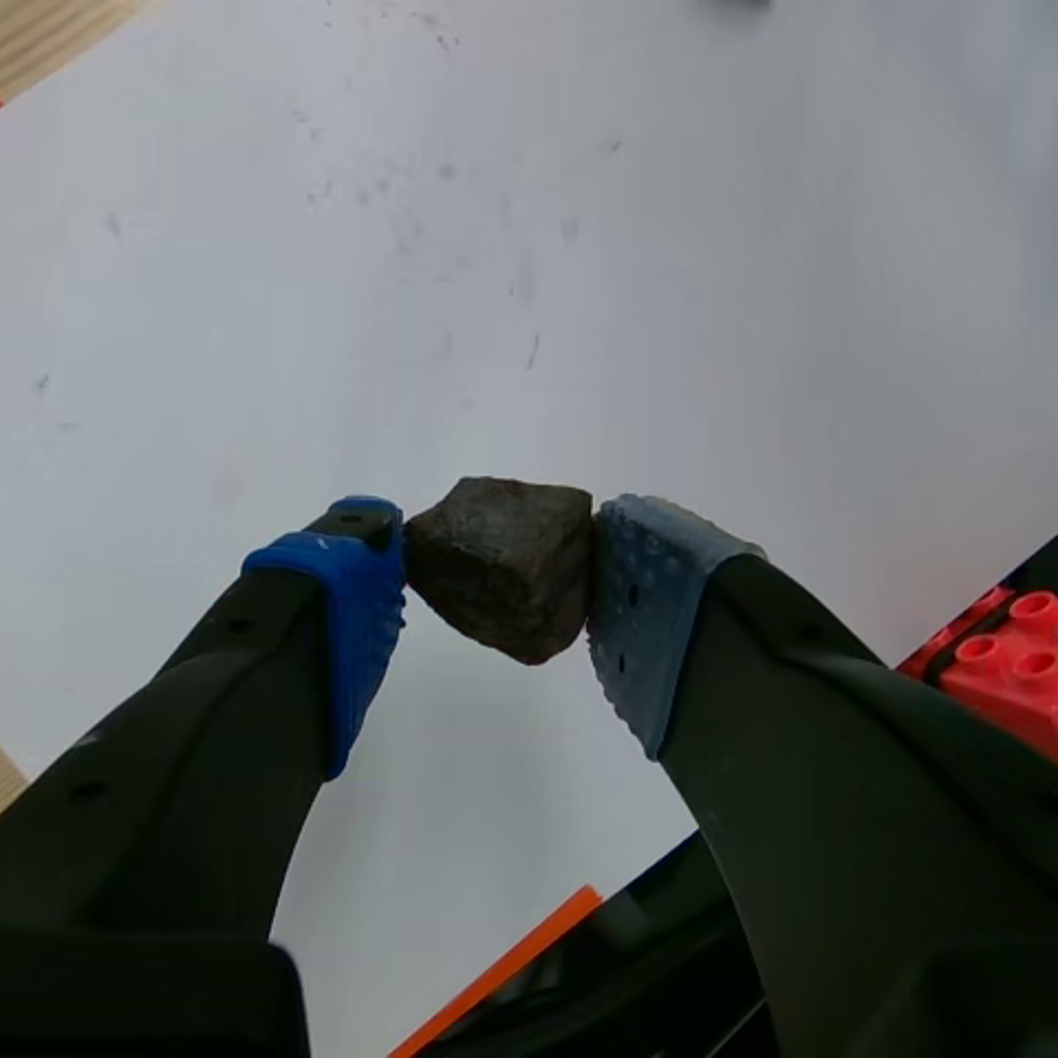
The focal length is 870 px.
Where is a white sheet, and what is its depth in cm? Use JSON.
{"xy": [596, 265], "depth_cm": 18.7}
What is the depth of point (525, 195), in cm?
18.4
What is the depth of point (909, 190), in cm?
19.6
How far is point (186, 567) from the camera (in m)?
0.18
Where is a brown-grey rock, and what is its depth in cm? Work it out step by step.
Location: (499, 563)
Endpoints: (406, 564), (588, 576)
Size in the image = √((588 - 406)² + (576 - 564)²) = 182 px
Actual size ≈ 2.7 cm
Depth = focal length × actual size / size in the image = 870 × 2.7 / 182 = 12.9 cm
